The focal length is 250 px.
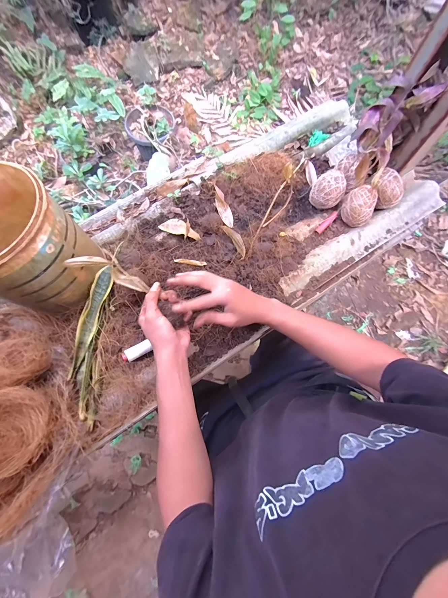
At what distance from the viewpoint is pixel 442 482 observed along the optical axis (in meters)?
0.190

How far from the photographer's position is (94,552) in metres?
0.907

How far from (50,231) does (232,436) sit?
43.5cm

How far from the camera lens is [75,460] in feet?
1.273

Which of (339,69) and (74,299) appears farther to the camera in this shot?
(339,69)

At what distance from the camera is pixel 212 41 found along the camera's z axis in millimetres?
2027

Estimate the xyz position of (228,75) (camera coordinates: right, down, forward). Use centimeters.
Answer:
(3.7, -180.9, 202.0)

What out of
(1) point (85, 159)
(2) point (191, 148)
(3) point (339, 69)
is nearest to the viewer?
(1) point (85, 159)

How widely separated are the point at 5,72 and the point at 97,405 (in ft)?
8.842

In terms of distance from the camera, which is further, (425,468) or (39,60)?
(39,60)

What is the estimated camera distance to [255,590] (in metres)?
0.183

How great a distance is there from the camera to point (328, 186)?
19.12 inches

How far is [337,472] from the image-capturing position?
247mm

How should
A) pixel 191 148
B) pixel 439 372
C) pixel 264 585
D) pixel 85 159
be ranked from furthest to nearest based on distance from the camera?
pixel 191 148 > pixel 85 159 > pixel 439 372 > pixel 264 585

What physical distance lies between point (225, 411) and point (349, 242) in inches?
17.16

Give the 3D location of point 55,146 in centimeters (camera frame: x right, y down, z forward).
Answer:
(-116.8, -105.4, 172.8)

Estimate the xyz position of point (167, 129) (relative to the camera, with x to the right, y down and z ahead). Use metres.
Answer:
(-0.368, -1.104, 1.630)

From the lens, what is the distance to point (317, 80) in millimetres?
2003

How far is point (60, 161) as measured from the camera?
1734 mm

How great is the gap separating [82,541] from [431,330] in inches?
64.75

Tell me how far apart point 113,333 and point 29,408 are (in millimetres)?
152

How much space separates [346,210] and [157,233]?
39.2 cm

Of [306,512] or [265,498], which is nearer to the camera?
[306,512]
